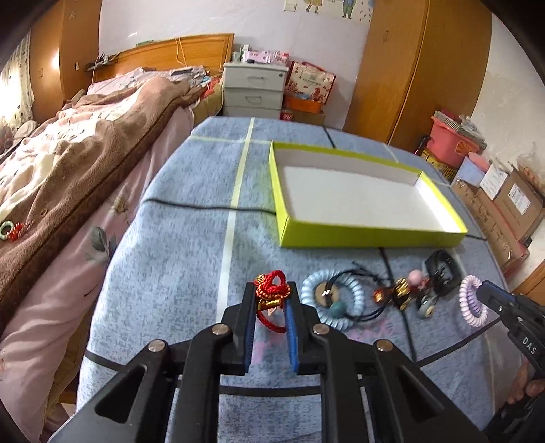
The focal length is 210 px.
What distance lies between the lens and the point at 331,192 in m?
0.249

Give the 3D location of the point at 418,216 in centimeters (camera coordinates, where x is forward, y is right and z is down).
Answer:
(25.0, 21.9, -2.7)

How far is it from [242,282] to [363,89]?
1702 millimetres

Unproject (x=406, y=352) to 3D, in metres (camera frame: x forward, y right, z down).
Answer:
(0.125, 0.113, 0.097)

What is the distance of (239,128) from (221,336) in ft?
1.219

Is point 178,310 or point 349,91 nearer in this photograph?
point 178,310

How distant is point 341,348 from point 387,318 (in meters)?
0.119

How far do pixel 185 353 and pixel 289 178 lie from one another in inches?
9.18

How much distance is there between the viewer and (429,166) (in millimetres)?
406

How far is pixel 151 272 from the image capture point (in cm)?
14.9

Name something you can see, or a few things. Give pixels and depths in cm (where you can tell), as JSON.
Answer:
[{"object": "yellow-green open box", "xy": [368, 235], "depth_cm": 17.7}, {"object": "light blue coil tie", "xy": [327, 303]}, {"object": "bed", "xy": [68, 164]}]

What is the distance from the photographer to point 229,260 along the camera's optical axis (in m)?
0.167

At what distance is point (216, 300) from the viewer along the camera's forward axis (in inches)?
5.69

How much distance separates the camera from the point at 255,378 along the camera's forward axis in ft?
0.368

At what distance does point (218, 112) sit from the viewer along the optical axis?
1.197 meters

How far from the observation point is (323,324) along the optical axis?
0.257ft

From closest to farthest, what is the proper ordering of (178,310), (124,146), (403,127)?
1. (178,310)
2. (124,146)
3. (403,127)

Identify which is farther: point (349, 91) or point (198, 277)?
point (349, 91)
